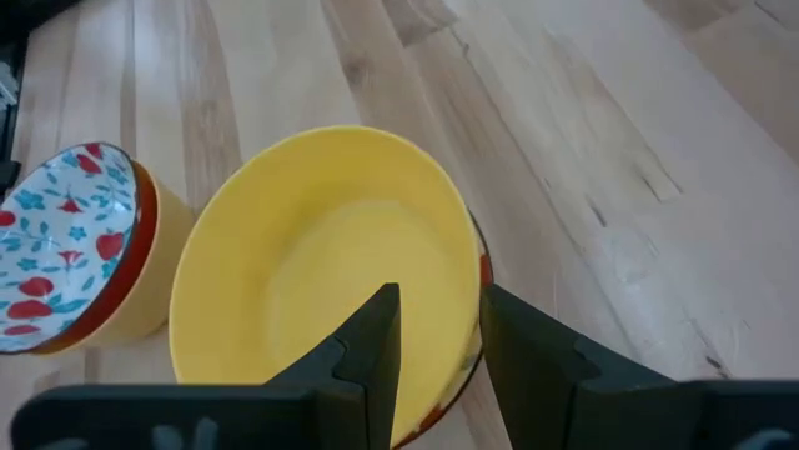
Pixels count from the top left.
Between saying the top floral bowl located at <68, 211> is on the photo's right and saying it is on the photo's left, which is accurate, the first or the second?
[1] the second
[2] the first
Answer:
1
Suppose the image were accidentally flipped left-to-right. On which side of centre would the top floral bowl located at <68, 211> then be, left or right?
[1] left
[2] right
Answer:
2
